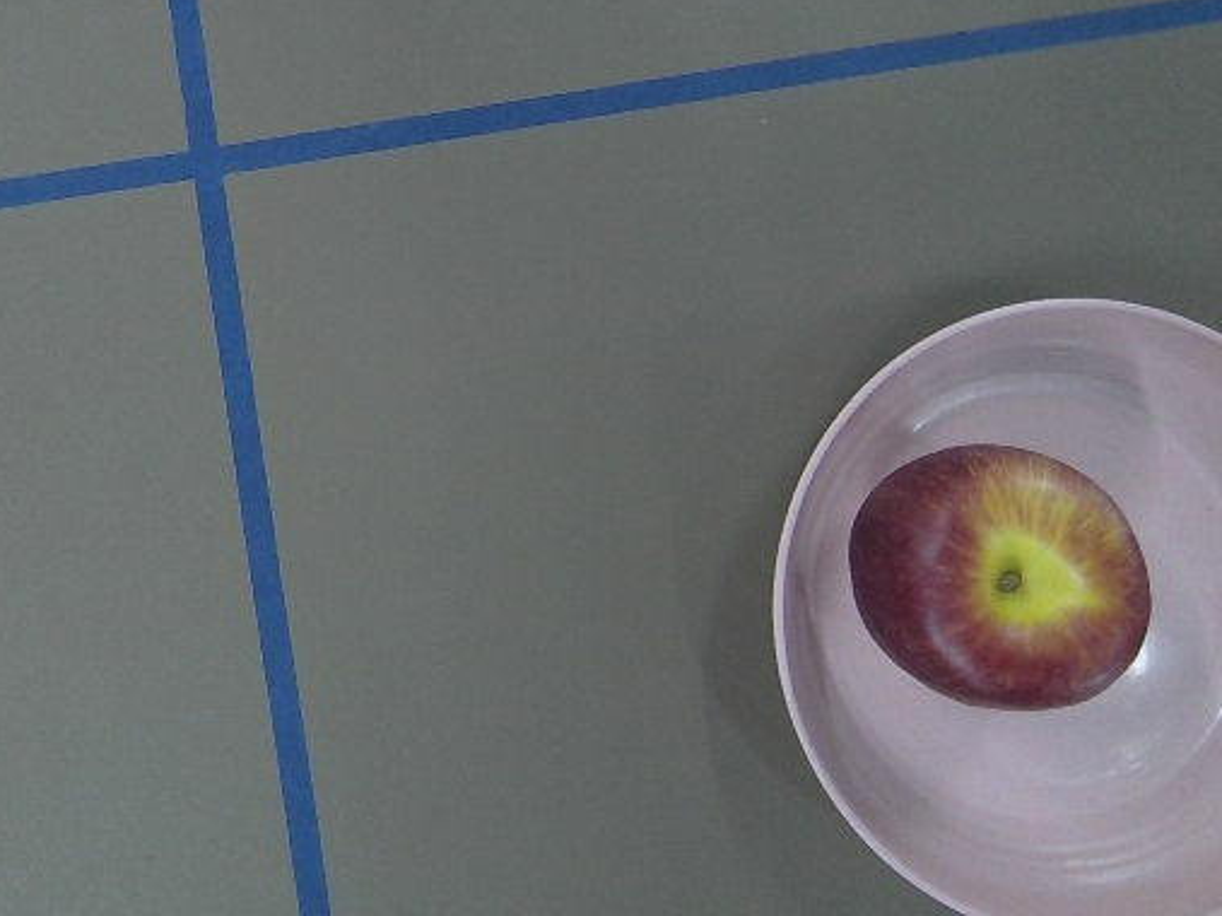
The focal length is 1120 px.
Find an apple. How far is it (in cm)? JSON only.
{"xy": [999, 567], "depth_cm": 30.8}
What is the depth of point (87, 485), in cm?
37.7
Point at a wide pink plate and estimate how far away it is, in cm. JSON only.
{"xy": [1081, 808], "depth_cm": 36.7}
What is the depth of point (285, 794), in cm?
37.1
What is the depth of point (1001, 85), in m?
0.390
